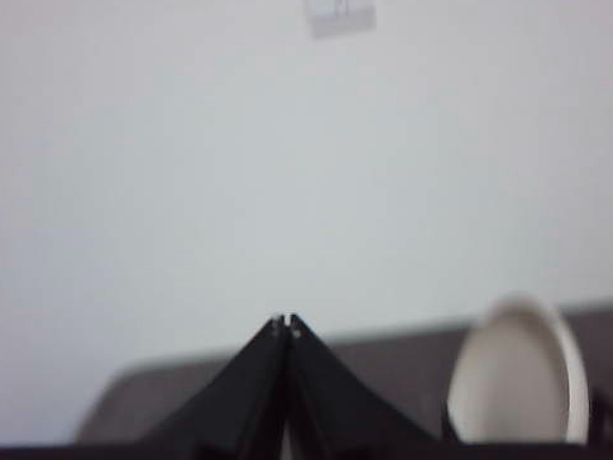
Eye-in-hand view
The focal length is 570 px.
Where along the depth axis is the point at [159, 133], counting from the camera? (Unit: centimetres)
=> 78 cm
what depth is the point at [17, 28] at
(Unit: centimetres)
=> 74 cm
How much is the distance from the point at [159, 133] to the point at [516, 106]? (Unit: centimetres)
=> 48 cm
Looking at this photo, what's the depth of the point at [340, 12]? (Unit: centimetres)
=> 74 cm
